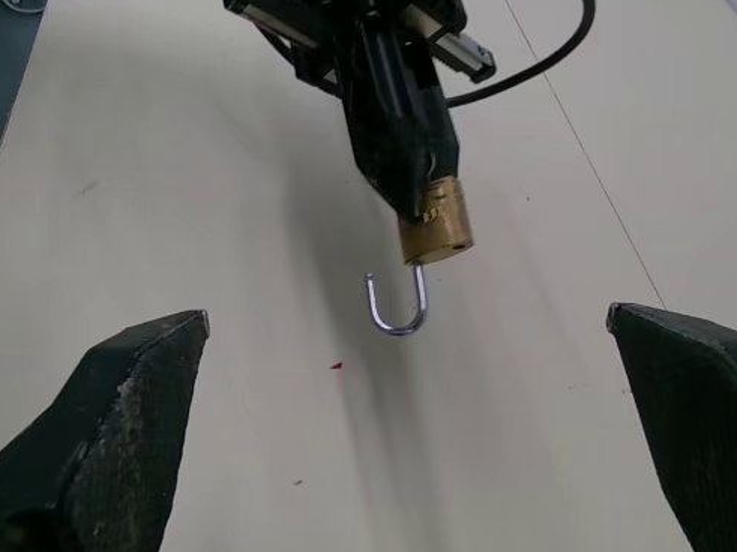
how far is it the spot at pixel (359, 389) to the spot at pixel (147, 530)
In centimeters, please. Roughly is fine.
around 20 cm
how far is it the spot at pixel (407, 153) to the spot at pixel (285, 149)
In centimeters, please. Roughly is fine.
around 18 cm
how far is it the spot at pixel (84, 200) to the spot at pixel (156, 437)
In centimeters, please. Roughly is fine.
around 25 cm
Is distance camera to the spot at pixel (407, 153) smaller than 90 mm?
no
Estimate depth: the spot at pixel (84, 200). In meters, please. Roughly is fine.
around 0.29 m
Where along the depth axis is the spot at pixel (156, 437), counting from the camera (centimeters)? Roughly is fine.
around 8 cm
